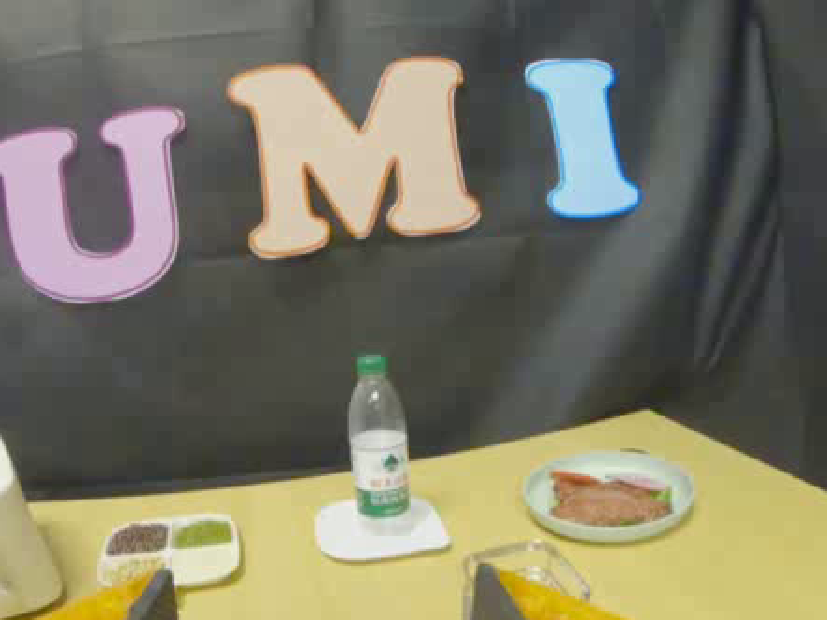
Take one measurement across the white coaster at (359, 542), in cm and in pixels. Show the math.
Actual span ~ 14.8 cm
Opposite edges: (316, 532), (443, 525)
Apparent span = sqrt((443 - 316)**2 + (532 - 525)**2) = 127 px
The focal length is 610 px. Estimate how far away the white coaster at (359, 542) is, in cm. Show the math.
Distance = focal length * actual span / apparent span = 610 * 14.8 / 127 = 71.1 cm
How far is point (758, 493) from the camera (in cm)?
59.9
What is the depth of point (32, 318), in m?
0.856
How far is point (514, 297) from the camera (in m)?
0.938
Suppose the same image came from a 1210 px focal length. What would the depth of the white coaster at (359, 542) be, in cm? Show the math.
Distance = focal length * actual span / apparent span = 1210 * 14.8 / 127 = 141.0 cm
